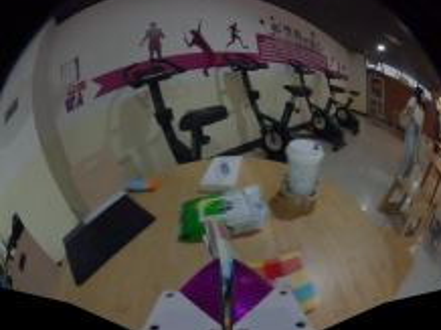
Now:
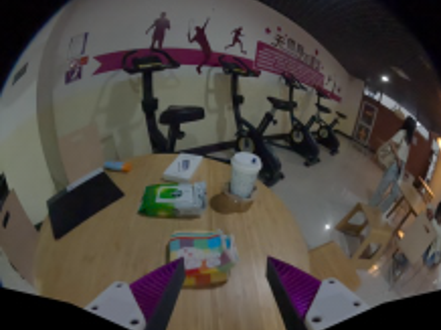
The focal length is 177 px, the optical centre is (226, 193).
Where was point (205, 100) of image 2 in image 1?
[220, 102]
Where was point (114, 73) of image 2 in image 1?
[118, 92]
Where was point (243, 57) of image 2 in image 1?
[247, 52]
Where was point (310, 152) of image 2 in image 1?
[335, 137]
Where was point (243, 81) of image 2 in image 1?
[253, 77]
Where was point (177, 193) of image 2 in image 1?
[225, 205]
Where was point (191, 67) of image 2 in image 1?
[197, 72]
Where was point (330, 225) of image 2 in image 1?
[371, 208]
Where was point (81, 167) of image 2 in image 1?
[102, 193]
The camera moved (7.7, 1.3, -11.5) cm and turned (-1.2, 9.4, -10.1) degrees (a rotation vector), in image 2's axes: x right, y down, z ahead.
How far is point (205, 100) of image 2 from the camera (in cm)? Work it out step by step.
Match in image 1: (220, 102)
Lens distortion: too large to triangulate
Estimated depth ≈ 212.2 cm
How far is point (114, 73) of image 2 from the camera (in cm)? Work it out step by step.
Match in image 1: (118, 92)
Lens distortion: too large to triangulate
Estimated depth ≈ 118.9 cm
